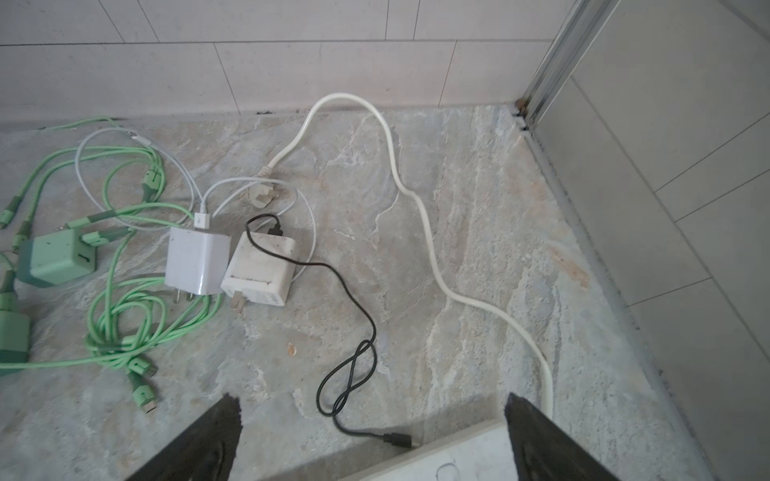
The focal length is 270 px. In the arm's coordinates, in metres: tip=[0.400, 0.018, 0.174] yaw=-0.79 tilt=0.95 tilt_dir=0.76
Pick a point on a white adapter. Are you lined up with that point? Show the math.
White adapter: pixel (199, 251)
Where the gripper would land if it went straight down: (363, 413)
Gap right in the picture ≈ -0.146 m
Gap up in the picture ≈ 0.119 m
Picture right, in the arm's axes = (cos(yaw), sin(yaw)) = (cos(-0.79), sin(-0.79)) = (0.704, -0.710)
Picture up, in the arm's axes = (-sin(yaw), cos(yaw)) = (0.710, 0.704)
Move = gap right × picture right + gap up × picture up = -0.146 × (0.704, -0.710) + 0.119 × (0.710, 0.704) = (-0.018, 0.187) m
Target = tip + move = (0.400, 0.018) + (-0.018, 0.187) = (0.382, 0.205) m
Distance to move = √((-0.018)² + 0.187²) = 0.188 m
Lined up (within 0.02 m)? 0.188 ≥ 0.02, so no
